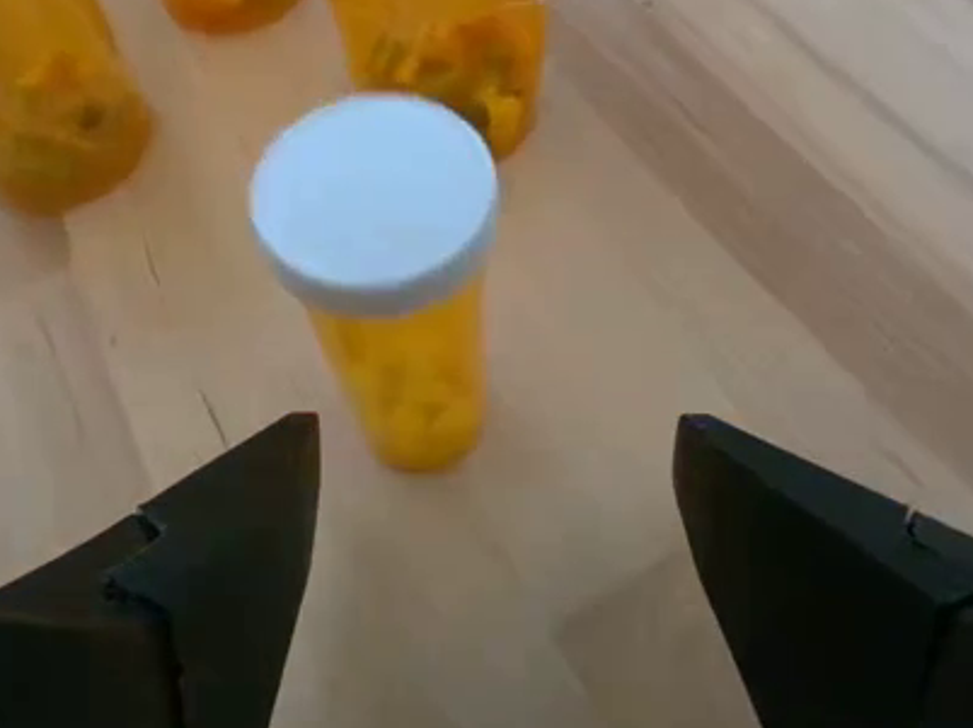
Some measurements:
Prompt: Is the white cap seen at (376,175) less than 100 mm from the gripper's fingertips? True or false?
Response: True.

